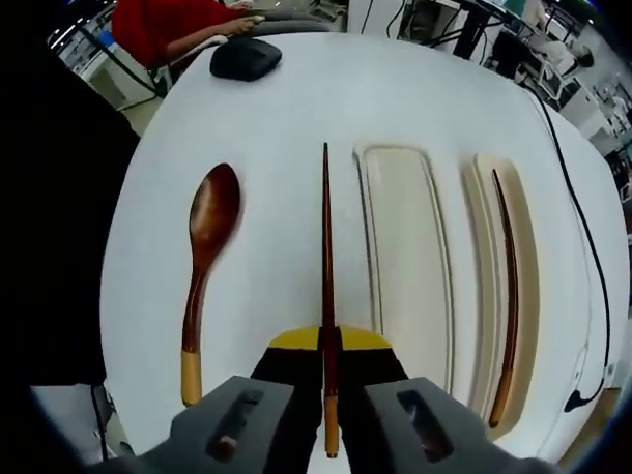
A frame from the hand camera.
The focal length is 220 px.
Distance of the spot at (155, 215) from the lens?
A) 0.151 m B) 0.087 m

A

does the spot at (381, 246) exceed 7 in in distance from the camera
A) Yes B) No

B

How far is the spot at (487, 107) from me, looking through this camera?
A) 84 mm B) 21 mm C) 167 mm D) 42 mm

C

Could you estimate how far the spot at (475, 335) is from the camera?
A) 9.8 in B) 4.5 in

B

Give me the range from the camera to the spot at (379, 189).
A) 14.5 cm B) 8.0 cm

A

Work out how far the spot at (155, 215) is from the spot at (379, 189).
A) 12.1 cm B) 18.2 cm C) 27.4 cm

B

